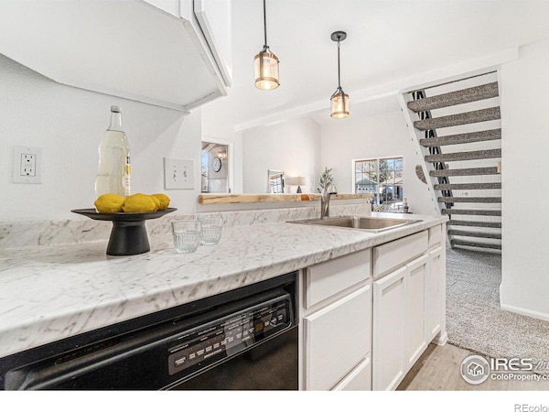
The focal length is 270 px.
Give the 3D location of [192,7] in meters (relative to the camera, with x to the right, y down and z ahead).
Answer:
(-0.19, -0.47, 0.64)

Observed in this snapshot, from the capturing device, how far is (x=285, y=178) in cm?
673

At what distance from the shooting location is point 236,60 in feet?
10.6

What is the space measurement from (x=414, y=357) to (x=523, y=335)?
125 centimetres

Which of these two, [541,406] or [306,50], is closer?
[541,406]

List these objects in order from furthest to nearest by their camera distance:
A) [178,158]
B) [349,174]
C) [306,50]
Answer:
[349,174], [306,50], [178,158]

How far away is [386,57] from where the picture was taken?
9.72ft

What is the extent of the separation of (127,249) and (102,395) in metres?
0.38

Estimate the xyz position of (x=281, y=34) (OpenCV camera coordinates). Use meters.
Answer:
(0.07, -1.70, 2.64)

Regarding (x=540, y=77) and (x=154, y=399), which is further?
(x=540, y=77)

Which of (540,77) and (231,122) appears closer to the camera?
(540,77)

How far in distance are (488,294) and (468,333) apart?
1.09 metres

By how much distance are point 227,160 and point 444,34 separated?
13.9ft

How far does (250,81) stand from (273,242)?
3.56 m

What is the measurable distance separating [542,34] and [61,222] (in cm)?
354

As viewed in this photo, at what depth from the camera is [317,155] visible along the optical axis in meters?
7.69

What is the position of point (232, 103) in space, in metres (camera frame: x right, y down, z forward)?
(-0.73, -1.83, 4.76)

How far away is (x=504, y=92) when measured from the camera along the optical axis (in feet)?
7.67

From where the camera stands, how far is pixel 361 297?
979 mm

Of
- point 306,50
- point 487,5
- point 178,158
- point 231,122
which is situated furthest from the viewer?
point 231,122

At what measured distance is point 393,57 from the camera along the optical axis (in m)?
2.95

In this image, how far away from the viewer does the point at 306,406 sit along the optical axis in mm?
454

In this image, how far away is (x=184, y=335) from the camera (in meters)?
0.51
